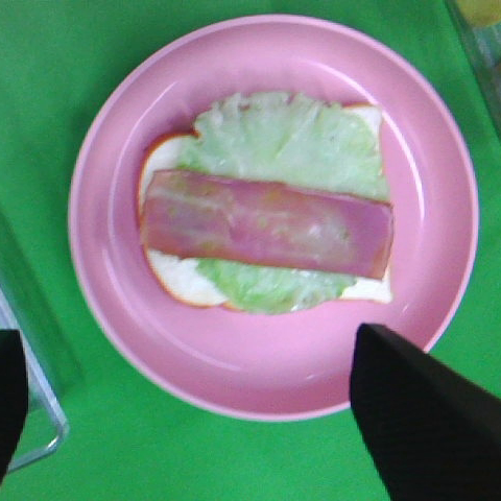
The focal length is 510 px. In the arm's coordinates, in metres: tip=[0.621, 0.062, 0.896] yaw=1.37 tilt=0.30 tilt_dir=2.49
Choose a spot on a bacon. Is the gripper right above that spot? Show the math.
Bacon: pixel (197, 214)
Where the gripper would land: (142, 261)
Offset right in the image ≈ 0.026 m
Offset up in the image ≈ 0.027 m
Image right, in the arm's axes = (cos(yaw), sin(yaw)) = (cos(1.37), sin(1.37)) = (0.199, 0.980)
Image up, in the arm's axes = (-sin(yaw), cos(yaw)) = (-0.980, 0.199)
Move = offset right × image right + offset up × image up = 0.026 × (0.199, 0.980) + 0.027 × (-0.980, 0.199) = (-0.021, 0.031) m
Goal = tip + move = (0.621, 0.062) + (-0.021, 0.031) = (0.600, 0.093) m
Length of the move = √((-0.021)² + 0.031²) = 0.037 m
Lined up (within 0.02 m)? 0.037 ≥ 0.02, so no
